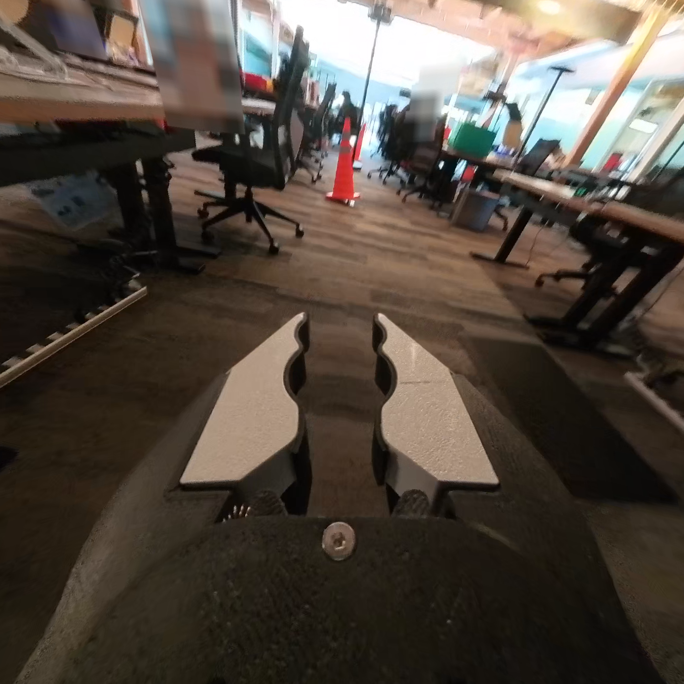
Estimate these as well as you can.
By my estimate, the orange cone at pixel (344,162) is 9.6 ft from the camera.
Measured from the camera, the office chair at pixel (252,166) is 4.9 ft away.
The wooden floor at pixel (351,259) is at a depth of 6.4 ft.
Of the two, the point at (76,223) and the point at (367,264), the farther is the point at (367,264).
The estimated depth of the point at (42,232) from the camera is 4.5 ft.
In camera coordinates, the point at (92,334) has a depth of 3.1 ft.
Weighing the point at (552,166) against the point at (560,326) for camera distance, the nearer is the point at (560,326).
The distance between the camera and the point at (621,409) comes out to 3.9 ft.
